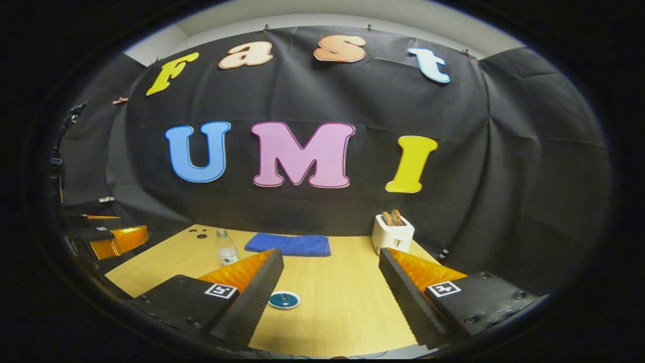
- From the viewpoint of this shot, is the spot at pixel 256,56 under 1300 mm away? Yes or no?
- yes
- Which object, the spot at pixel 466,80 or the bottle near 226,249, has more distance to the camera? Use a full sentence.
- Comparing the bottle near 226,249 and the spot at pixel 466,80, the more distant object is the spot at pixel 466,80.
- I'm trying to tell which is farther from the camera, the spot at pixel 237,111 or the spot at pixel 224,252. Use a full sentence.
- Of the spot at pixel 237,111 and the spot at pixel 224,252, the more distant from the viewpoint is the spot at pixel 237,111.
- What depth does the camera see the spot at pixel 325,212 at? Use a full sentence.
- In camera coordinates, the spot at pixel 325,212 has a depth of 812 mm.
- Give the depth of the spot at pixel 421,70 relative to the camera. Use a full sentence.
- Looking through the camera, the spot at pixel 421,70 is about 650 mm away.
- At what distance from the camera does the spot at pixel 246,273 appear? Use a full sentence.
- The spot at pixel 246,273 has a depth from the camera of 103 mm.
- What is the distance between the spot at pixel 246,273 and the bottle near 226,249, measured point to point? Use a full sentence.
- The distance of the spot at pixel 246,273 from the bottle near 226,249 is about 446 mm.
